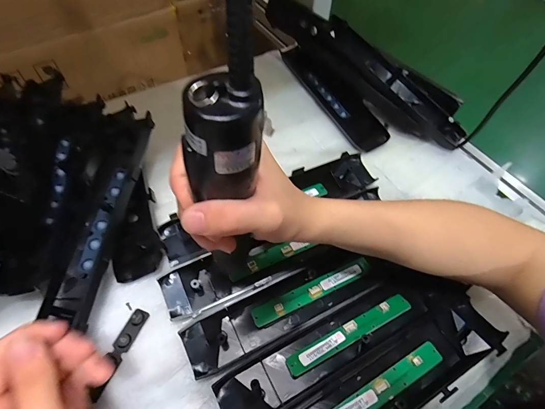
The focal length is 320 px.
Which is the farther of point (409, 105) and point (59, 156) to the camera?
point (409, 105)

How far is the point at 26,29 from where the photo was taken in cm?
77.1

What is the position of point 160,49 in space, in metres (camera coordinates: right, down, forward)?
(-0.351, -0.485, 1.012)

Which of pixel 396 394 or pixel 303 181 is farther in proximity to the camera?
pixel 303 181

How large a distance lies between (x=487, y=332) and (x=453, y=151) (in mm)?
254

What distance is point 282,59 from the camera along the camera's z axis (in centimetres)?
58.7

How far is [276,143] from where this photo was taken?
0.483 meters

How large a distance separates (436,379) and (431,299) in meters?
0.079

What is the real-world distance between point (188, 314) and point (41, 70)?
2.829 feet

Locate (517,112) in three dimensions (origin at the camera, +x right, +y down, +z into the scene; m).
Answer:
(0.918, -0.344, 1.189)

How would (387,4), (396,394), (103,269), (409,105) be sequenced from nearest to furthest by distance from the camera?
(396,394)
(103,269)
(409,105)
(387,4)

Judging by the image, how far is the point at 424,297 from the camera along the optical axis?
347mm

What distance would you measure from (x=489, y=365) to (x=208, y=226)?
1.051ft

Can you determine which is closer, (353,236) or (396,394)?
(353,236)

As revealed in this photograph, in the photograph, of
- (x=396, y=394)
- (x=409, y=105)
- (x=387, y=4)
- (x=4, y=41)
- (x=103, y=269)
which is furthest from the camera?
(x=387, y=4)

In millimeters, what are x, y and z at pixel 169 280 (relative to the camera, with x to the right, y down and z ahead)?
(-108, 80, 341)

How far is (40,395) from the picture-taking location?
0.190 m

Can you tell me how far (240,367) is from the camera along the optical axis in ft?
0.979

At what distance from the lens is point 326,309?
1.108ft

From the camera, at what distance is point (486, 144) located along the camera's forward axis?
1424mm

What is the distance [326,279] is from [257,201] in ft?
0.615

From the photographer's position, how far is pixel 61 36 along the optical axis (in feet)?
2.711

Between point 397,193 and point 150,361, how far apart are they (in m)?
0.354
